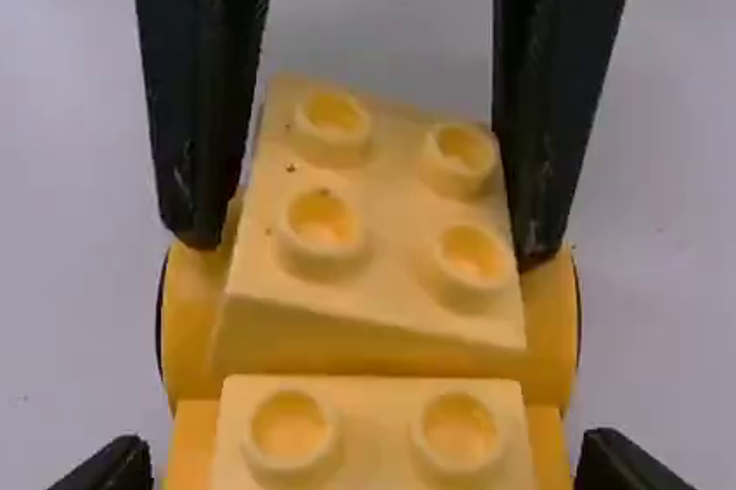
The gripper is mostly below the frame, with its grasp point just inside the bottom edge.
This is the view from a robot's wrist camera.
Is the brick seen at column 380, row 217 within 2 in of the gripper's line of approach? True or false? true
